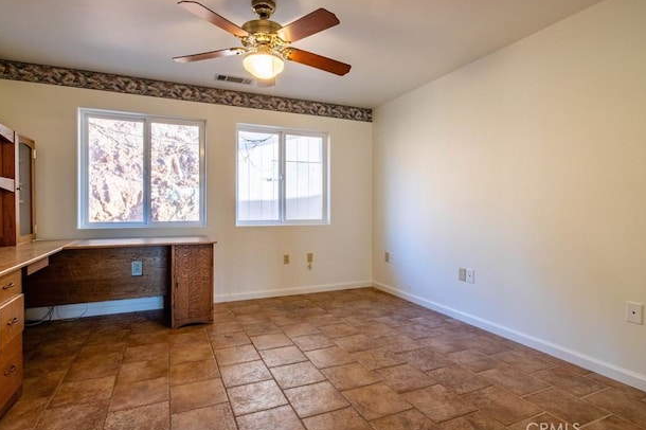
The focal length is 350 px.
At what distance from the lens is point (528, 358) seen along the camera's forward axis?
2.53 m

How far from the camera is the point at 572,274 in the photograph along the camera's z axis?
8.06ft

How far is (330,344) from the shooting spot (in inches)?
108

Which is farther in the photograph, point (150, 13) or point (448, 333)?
point (448, 333)

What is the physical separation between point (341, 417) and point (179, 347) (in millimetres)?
1473

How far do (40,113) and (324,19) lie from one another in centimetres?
294

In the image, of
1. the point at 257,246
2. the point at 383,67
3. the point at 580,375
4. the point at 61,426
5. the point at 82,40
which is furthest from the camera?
the point at 257,246

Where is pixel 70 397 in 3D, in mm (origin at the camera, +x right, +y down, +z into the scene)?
(-1423, 1029, 1971)

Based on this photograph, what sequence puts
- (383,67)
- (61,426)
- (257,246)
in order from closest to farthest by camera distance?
1. (61,426)
2. (383,67)
3. (257,246)

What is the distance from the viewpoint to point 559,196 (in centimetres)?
253

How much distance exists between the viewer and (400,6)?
7.41 feet

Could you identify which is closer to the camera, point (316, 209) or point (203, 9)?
point (203, 9)

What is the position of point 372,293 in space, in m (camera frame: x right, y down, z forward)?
(0.60, 0.97, 4.33)

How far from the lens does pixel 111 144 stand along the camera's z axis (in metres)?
3.54

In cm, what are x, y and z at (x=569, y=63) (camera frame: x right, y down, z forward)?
(170, -105, 245)

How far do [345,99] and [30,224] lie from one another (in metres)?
3.43

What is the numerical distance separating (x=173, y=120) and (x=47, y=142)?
44.9 inches

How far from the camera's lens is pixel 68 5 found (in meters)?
2.24

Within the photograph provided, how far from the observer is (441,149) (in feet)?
11.7

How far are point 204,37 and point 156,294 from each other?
2.26 meters

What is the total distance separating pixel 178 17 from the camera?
2.38m

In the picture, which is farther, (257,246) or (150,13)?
(257,246)

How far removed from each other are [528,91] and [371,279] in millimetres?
2856
